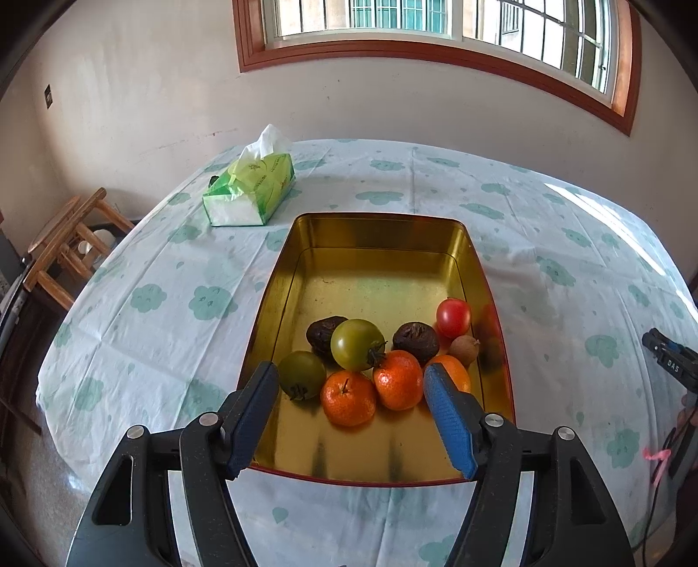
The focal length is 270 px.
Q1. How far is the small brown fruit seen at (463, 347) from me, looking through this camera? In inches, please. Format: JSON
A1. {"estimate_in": 7.7}

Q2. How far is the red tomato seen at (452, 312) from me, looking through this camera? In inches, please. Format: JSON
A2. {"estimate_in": 8.3}

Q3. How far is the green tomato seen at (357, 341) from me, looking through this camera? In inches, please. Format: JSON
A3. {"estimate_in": 6.6}

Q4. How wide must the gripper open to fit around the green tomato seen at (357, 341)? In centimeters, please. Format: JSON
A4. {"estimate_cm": 3.2}

